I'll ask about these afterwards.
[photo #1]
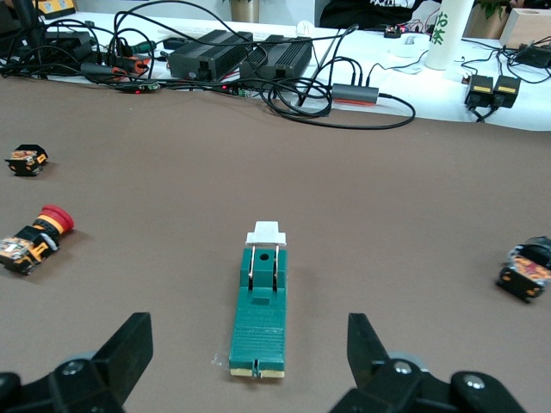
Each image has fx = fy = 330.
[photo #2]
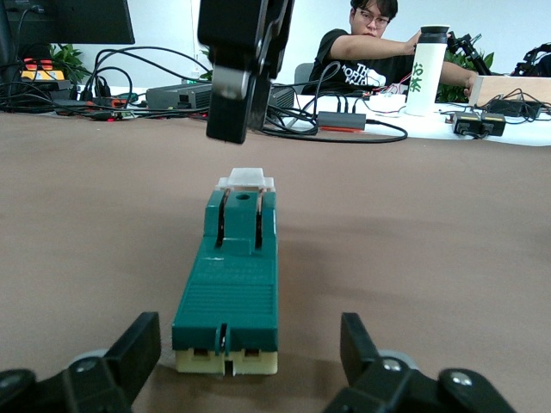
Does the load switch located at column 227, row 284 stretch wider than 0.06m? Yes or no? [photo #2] No
